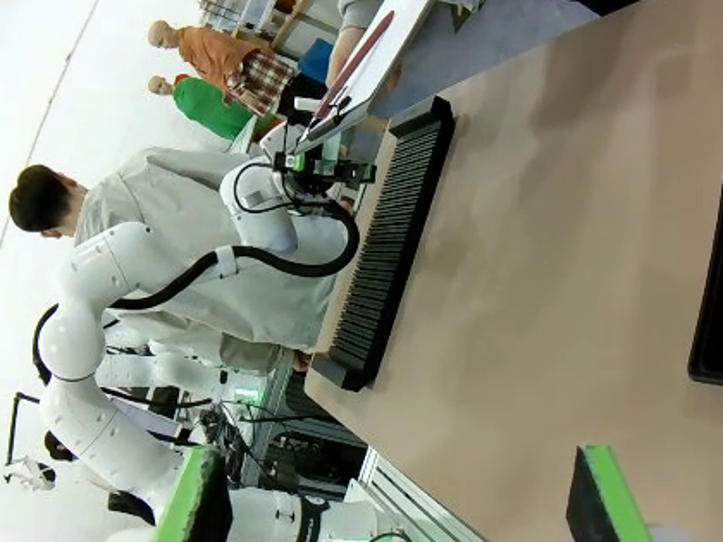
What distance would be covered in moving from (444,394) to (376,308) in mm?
249

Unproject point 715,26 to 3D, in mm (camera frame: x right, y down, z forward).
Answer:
(327, -229, 481)

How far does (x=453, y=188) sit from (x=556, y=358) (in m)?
0.398

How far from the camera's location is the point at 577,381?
1.739 ft

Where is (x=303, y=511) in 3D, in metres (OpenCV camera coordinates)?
(-0.102, 0.419, 1.022)

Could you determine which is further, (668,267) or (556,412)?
(556,412)

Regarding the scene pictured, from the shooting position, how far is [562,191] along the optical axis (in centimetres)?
65.0

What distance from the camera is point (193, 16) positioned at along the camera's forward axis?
5.461 meters

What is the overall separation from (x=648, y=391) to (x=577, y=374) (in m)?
0.092

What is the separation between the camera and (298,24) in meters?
4.654

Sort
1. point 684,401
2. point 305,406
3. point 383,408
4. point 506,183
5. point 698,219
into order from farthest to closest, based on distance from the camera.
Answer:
point 305,406, point 383,408, point 506,183, point 698,219, point 684,401

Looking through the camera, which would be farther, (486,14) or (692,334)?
(486,14)

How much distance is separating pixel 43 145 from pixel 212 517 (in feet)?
18.778

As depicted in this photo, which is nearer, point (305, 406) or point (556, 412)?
point (556, 412)

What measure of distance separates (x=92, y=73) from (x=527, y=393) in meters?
5.573

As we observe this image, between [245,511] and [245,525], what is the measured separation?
0.024 m

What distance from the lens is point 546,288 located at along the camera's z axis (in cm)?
61.9

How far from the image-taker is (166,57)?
538.9 centimetres

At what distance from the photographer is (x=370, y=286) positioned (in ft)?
3.306

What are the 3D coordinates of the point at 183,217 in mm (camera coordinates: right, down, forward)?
(-427, -128, 1443)

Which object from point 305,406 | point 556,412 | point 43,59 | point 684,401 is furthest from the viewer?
point 43,59

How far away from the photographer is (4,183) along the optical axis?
487.1 cm

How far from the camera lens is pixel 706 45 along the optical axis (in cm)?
48.7
